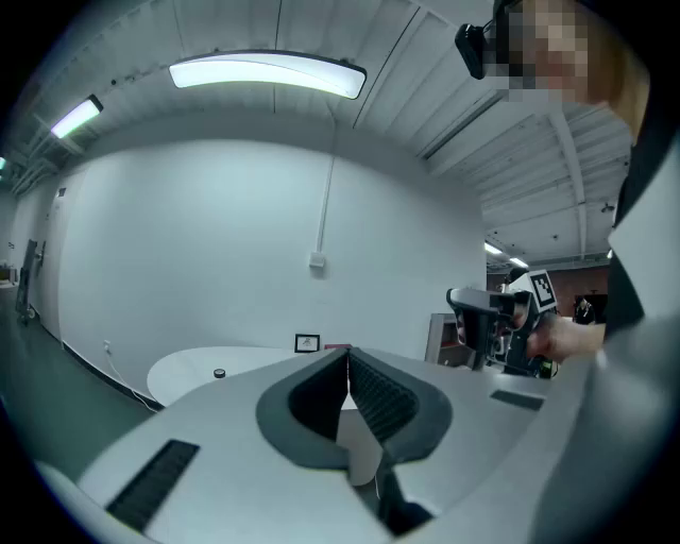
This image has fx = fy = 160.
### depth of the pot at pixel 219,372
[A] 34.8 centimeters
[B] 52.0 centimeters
[B]

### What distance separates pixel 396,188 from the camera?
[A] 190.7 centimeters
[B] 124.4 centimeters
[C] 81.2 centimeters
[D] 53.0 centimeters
[B]

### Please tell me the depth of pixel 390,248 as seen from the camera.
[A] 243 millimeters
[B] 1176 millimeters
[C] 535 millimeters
[B]

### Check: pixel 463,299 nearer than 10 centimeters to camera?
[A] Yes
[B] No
[B]

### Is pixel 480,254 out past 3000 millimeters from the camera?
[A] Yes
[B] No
[B]

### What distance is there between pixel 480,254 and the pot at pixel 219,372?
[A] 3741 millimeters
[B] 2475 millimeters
[B]

